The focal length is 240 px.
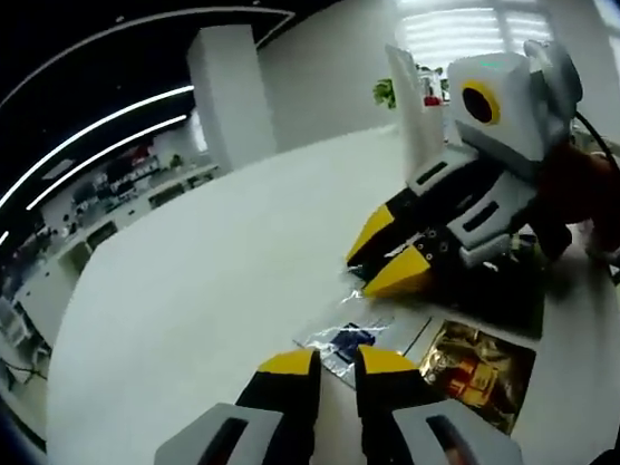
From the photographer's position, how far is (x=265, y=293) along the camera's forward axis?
0.19 meters

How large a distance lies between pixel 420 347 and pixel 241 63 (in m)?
3.17

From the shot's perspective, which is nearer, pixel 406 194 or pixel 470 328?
pixel 470 328

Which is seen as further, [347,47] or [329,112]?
[329,112]

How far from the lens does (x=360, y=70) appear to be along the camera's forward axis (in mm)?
2259

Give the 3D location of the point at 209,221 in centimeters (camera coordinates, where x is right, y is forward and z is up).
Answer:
(-19.1, 41.9, 2.2)

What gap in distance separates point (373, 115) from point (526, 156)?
2807mm

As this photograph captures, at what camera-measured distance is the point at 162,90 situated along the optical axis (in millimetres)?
3204

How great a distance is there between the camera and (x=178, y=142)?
15.062ft

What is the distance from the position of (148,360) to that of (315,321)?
0.477 feet

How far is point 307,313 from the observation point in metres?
0.16

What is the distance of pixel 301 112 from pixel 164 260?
3429mm

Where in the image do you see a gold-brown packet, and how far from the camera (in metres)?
(473, 366), 0.086 metres

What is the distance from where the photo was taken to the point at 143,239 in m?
0.47

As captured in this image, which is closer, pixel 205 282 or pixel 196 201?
pixel 205 282

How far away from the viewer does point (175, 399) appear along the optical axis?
0.349ft

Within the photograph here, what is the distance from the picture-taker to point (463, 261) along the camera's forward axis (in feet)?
0.36

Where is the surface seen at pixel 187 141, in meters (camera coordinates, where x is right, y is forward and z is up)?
(-2.893, 4.715, 2.131)

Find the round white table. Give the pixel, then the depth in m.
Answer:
[211, 282], 0.224 m
